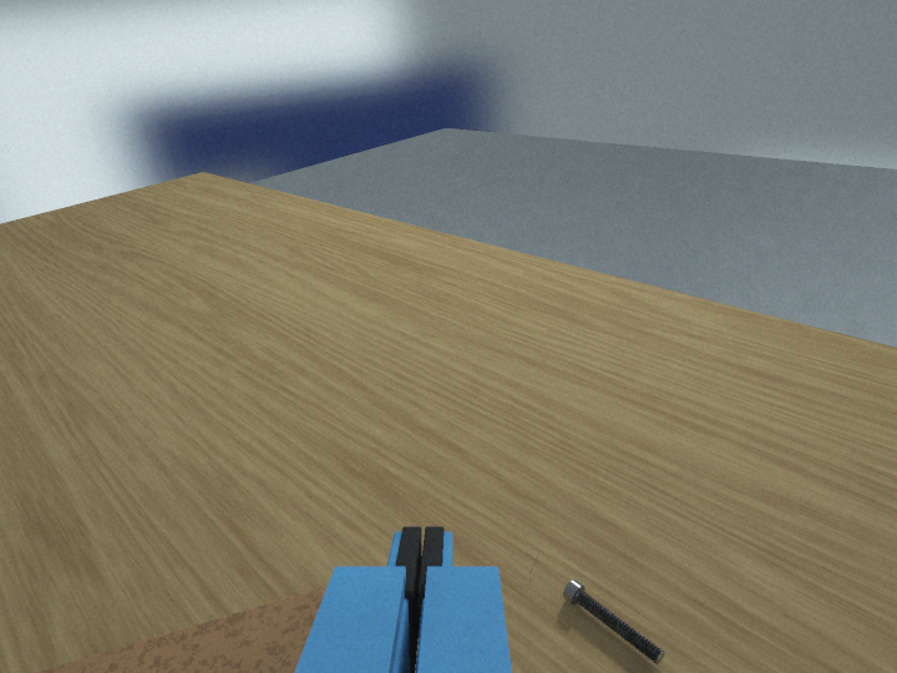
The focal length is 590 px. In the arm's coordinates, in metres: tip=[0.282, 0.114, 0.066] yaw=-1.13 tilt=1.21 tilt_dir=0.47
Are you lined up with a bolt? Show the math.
Bolt: pixel (612, 621)
Going straight down, the gripper lands: below the image
Error right in the image ~ 0.065 m
Error up in the image ~ 0.038 m
Image right, in the arm's axes = (cos(yaw), sin(yaw)) = (cos(-1.13), sin(-1.13)) = (0.427, -0.904)
Image up, in the arm's axes = (-sin(yaw), cos(yaw)) = (0.904, 0.427)
Move = error right * image right + error up * image up = 0.065 * (0.427, -0.904) + 0.038 * (0.904, 0.427) = (0.062, -0.043) m
Goal = tip + move = (0.282, 0.114) + (0.062, -0.043) = (0.344, 0.071) m
Length of the move = sqrt(0.062**2 + (-0.043)**2) = 0.075 m
Lined up (within 0.02 m)? 0.075 >= 0.02, so no
